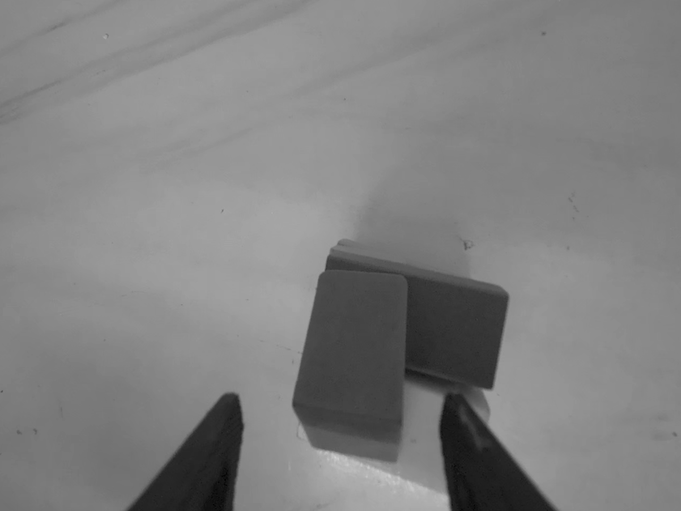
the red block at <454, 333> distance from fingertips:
4.6 centimeters.
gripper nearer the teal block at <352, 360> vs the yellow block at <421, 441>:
The teal block.
